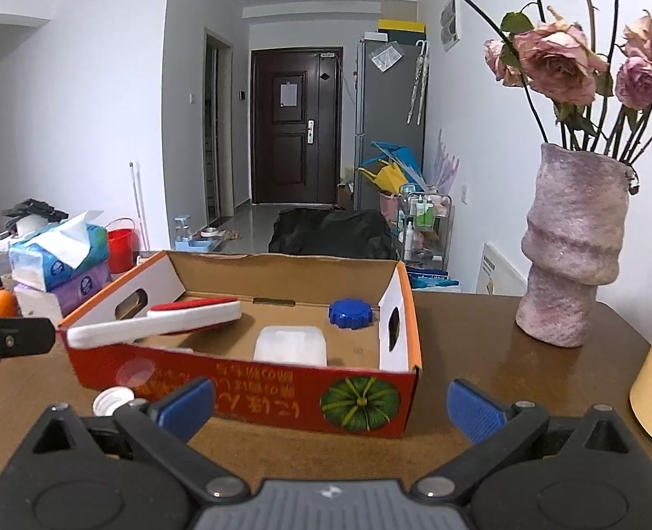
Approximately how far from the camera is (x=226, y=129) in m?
3.749

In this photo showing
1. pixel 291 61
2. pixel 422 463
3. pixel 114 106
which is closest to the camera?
pixel 422 463

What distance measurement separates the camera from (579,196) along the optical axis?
0.314m

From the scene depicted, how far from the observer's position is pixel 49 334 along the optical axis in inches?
5.79

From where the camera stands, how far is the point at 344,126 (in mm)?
4365

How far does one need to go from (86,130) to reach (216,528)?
3.245 metres

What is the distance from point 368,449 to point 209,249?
2.702 m

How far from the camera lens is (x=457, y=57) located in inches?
66.74

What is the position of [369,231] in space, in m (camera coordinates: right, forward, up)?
(0.179, 1.482, 0.138)

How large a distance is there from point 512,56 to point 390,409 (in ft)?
1.128

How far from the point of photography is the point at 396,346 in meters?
0.314

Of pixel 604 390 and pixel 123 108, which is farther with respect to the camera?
pixel 123 108

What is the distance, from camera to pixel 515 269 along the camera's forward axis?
3.501 ft

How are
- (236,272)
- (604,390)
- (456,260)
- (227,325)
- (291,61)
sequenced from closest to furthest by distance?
(604,390) → (227,325) → (236,272) → (456,260) → (291,61)

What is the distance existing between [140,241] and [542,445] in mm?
3056

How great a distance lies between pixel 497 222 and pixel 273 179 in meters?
3.784

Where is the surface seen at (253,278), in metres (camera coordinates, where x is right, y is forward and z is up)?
(-0.097, 0.474, -0.018)

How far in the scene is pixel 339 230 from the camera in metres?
1.494

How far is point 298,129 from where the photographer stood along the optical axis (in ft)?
14.454

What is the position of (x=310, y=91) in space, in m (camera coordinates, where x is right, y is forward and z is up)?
(-0.203, 4.215, 2.220)

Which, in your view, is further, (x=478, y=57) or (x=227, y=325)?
(x=478, y=57)

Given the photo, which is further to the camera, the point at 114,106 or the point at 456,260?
the point at 114,106

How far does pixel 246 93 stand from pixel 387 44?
7.646 feet
